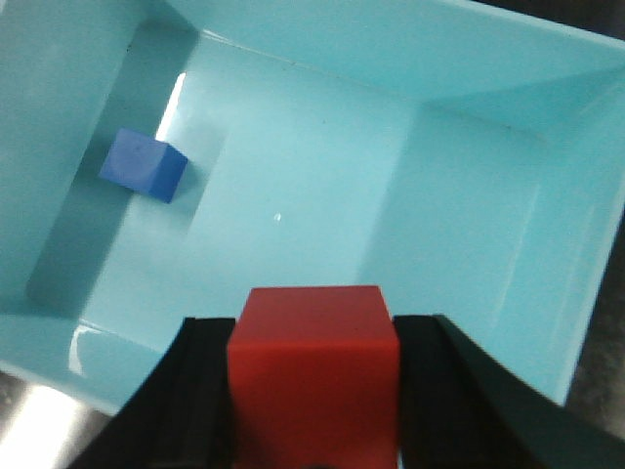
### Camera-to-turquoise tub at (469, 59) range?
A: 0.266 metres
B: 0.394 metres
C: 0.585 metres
A: 0.266 metres

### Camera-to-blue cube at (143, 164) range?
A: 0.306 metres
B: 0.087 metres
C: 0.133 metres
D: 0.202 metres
A: 0.306 metres

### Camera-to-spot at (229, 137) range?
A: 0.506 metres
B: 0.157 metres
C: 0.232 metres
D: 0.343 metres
D: 0.343 metres

